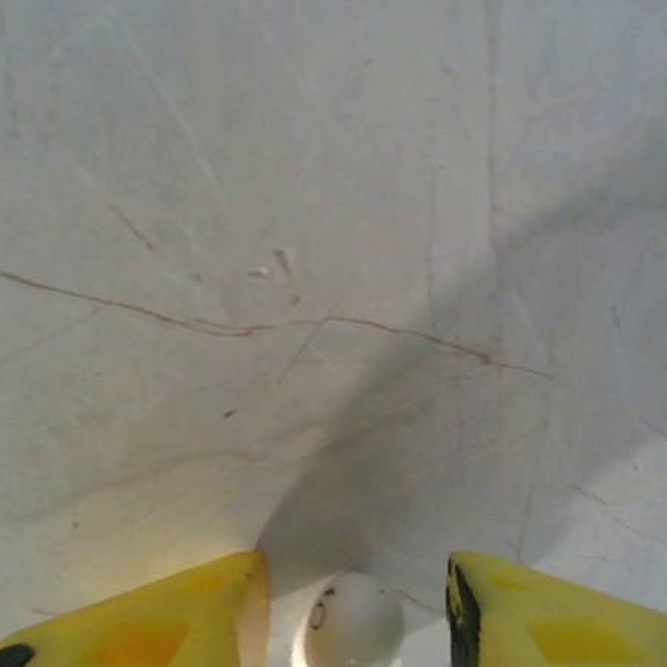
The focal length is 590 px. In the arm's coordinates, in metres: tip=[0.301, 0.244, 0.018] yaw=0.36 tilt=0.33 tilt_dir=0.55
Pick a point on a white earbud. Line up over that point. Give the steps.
White earbud: pixel (349, 643)
Spot straight below the gripper: (357, 581)
Offset right in the image ~ -0.003 m
Offset up in the image ~ -0.005 m
Image right, in the arm's axes = (cos(yaw), sin(yaw)) = (cos(0.36), sin(0.36)) = (0.936, 0.352)
Image up, in the arm's axes = (-sin(yaw), cos(yaw)) = (-0.352, 0.936)
Move = offset right * image right + offset up * image up = -0.003 * (0.936, 0.352) + (-0.005) * (-0.352, 0.936) = (-0.001, -0.006) m
New position = tip + move = (0.301, 0.244) + (-0.001, -0.006) = (0.300, 0.238) m
Distance to move = sqrt((-0.001)**2 + (-0.006)**2) = 0.006 m
Lined up already (within 0.02 m)? 0.006 < 0.02, so yes
